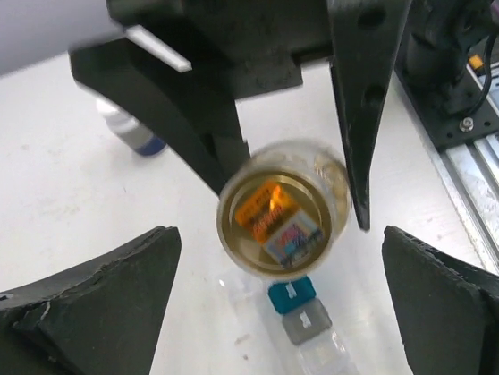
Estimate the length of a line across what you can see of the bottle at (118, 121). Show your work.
True size ≈ 8.8 cm
Edges: (96, 103), (157, 153)
Apparent size = √((157 − 96)² + (153 − 103)²) = 79 px
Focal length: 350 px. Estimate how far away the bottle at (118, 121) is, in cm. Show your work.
Depth = focal length × true size / apparent size = 350 × 8.8 / 79 = 39.0 cm
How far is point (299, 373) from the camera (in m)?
0.31
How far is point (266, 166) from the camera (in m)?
0.11
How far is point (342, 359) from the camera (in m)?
0.30
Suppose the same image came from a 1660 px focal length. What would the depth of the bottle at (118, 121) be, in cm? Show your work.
Depth = focal length × true size / apparent size = 1660 × 8.8 / 79 = 184.9 cm
